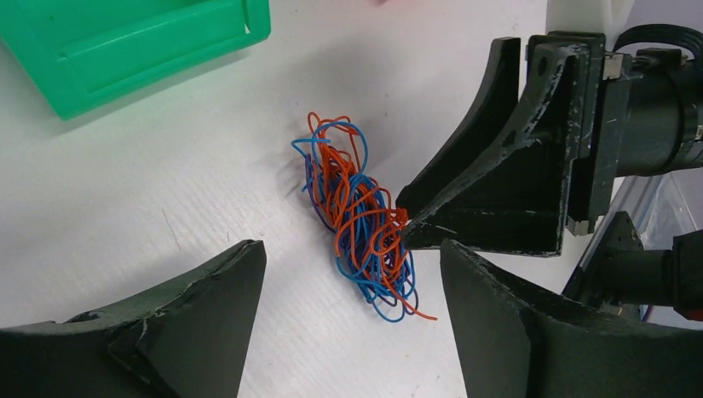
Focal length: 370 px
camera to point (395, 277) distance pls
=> 25.0 cm
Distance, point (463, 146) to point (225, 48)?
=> 15.0 cm
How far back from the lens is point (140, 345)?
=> 6.5 cm
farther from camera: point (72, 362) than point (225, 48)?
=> No
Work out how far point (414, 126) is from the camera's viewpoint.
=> 31.8 cm
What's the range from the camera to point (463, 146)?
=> 22.4 cm
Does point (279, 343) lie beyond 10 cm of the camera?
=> Yes
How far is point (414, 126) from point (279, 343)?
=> 20.1 cm
